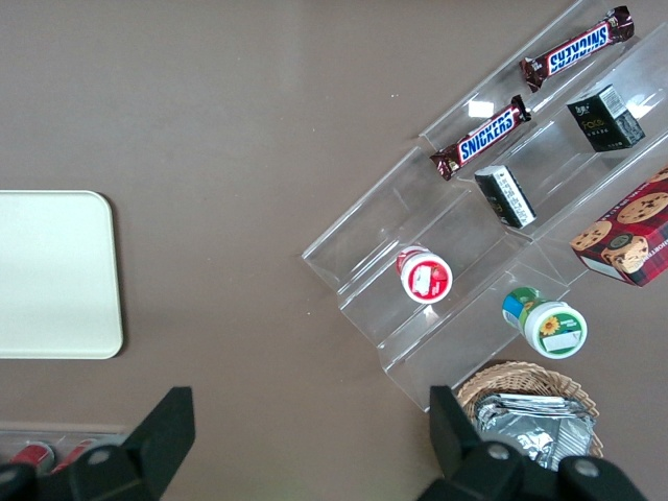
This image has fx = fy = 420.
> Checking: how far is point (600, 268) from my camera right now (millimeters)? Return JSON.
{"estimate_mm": 432}
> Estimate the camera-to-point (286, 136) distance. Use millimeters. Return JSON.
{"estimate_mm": 592}
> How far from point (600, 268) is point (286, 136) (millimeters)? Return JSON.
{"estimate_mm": 423}
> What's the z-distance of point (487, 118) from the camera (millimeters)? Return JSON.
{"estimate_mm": 573}
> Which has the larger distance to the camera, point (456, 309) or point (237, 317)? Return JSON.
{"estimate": "point (237, 317)"}
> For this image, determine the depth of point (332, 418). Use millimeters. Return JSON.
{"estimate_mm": 662}
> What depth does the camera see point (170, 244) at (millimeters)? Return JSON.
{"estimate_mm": 622}
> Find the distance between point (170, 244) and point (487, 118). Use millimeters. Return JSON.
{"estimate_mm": 492}
